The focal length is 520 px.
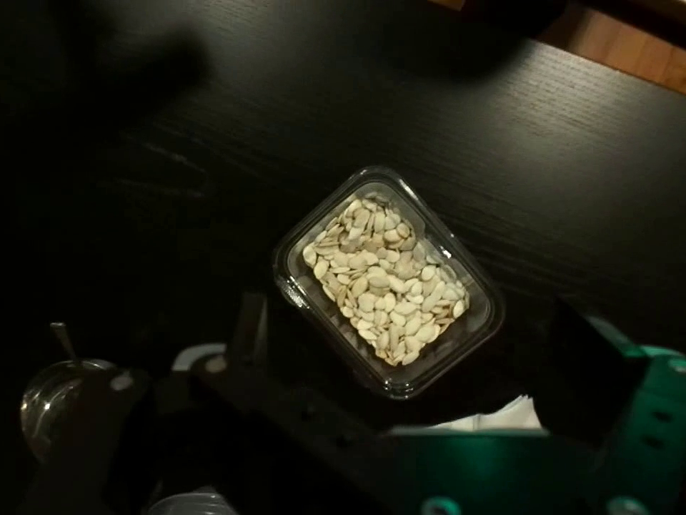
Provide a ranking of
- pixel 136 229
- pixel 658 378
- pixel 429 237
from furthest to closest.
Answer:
pixel 136 229 → pixel 429 237 → pixel 658 378

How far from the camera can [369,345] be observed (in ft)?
1.630

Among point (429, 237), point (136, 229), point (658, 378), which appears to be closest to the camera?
point (658, 378)

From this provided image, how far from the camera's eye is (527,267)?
514 mm

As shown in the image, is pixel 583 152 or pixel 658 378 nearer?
pixel 658 378

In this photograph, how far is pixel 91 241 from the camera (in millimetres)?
529

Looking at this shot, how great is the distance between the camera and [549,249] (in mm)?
511

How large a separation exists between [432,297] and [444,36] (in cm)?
24.0

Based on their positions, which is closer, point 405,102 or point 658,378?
point 658,378

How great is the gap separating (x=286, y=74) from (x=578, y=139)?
27.7cm

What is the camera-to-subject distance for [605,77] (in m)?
0.490

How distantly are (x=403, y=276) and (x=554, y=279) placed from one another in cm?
14.5

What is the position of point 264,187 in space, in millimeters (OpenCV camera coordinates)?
(-78, -69, 515)

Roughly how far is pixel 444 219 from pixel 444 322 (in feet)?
0.322

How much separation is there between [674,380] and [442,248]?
36.6cm

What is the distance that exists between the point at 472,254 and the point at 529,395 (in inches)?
5.96

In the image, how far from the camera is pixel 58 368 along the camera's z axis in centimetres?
49.9

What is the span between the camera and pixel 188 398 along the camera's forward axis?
0.109 metres

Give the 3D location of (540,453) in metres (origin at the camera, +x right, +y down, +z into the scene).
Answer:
(0.034, 0.034, 0.094)

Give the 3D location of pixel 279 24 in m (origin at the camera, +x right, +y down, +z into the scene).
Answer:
(-0.060, -0.221, 0.496)

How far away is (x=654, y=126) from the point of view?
49.4cm

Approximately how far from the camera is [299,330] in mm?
534

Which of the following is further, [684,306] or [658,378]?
[684,306]
